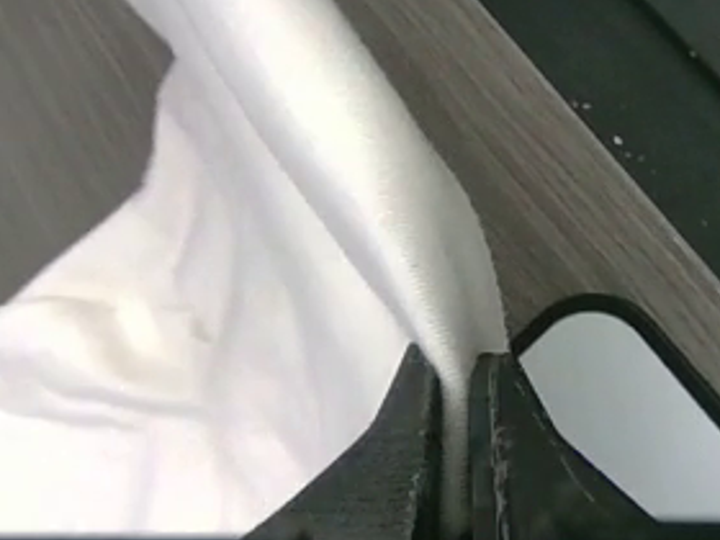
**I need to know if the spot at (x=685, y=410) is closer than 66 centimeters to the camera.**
Yes.

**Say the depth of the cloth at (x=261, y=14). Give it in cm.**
Roughly 16.6 centimeters from the viewpoint.

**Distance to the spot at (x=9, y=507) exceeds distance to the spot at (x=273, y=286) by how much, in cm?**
The spot at (x=9, y=507) is farther by 5.7 centimeters.

